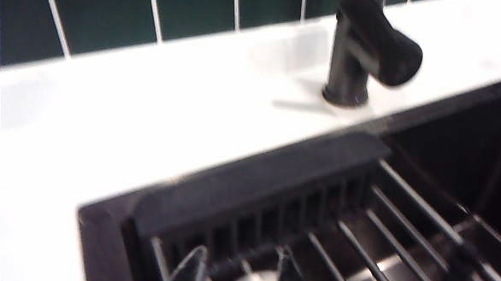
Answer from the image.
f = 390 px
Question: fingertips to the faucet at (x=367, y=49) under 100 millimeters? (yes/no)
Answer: No.

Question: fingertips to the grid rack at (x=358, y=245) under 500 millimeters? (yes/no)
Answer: Yes.

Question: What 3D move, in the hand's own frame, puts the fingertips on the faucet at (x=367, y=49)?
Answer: 80 millimeters right; 36 millimeters down; 250 millimeters forward.

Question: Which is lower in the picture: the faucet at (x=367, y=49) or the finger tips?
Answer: The finger tips.

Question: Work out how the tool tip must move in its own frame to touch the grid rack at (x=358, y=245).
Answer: 75 millimeters right; 187 millimeters down; 173 millimeters forward.

